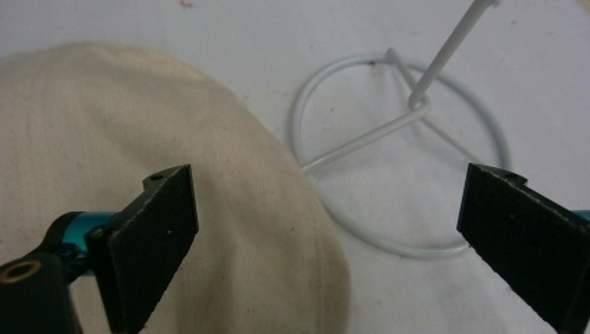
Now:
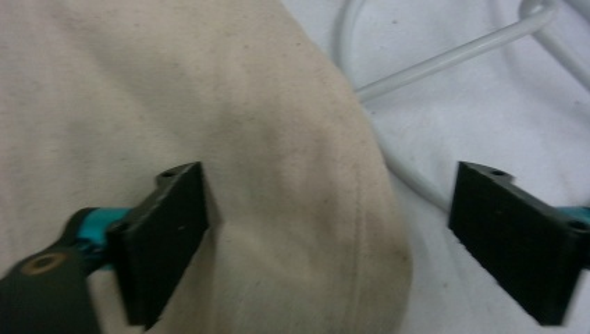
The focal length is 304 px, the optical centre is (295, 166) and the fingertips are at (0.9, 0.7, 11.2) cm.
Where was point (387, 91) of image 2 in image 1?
[328, 161]
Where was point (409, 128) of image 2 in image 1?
[346, 187]
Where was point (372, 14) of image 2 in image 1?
[315, 105]
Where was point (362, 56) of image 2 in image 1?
[309, 136]
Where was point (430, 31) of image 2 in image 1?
[358, 115]
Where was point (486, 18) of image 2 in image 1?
[398, 103]
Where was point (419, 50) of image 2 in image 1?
[351, 130]
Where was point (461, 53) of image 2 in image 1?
[378, 132]
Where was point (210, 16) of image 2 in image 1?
[199, 110]
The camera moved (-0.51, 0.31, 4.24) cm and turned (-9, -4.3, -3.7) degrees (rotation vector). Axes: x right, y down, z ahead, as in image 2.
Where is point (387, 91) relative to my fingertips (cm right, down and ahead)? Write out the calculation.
Match in image 1: (328, 161)
Lens distortion: small
With the camera's turn undone = (328, 161) rotated by (9, 4.3, 3.7) degrees = (354, 115)
Disparity in x = 354 - 387 = -33 px
Pixels from centre = 354 - 295 = 59 px
Depth = (focal length * move right - pixels from centre * move ahead) / disparity = (304 * (-0.51) - 59 * 4.24) / (-33) = (-155.04 - 250.16) / (-33) = -405.2 / (-33) = 12.3 cm
Right of the camera = (x - centre x) * depth / focal length = (387 - 295) * 12.3 / 304 = 3.7 cm
Down from the camera = (y - centre y) * depth / focal length = (91 - 166) * 12.3 / 304 = -3.0 cm
From the fingertips = (right, down, depth) - fingertips = (3.7, -3.0, 12.3) - (0.9, 0.7, 11.2) = (2.8, -3.7, 1.1) cm
Between the fingers? no
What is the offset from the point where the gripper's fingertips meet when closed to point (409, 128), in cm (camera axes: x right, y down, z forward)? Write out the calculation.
Match in image 1: (346, 187)
Lens distortion: small
With the camera's turn undone = (346, 187) rotated by (9, 4.3, 3.7) degrees = (370, 143)
Disparity in x = 370 - 409 = -39 px
Pixels from centre = 370 - 295 = 75 px
Depth = (focal length * move right - pixels from centre * move ahead) / disparity = (304 * (-0.51) - 75 * 4.24) / (-39) = (-155.04 - 318) / (-39) = -473.04 / (-39) = 12.1 cm
Right of the camera = (x - centre x) * depth / focal length = (409 - 295) * 12.1 / 304 = 4.5 cm
Down from the camera = (y - centre y) * depth / focal length = (128 - 166) * 12.1 / 304 = -1.5 cm
From the fingertips = (right, down, depth) - fingertips = (4.5, -1.5, 12.1) - (0.9, 0.7, 11.2) = (3.6, -2.2, 0.9) cm
Between the fingers? no
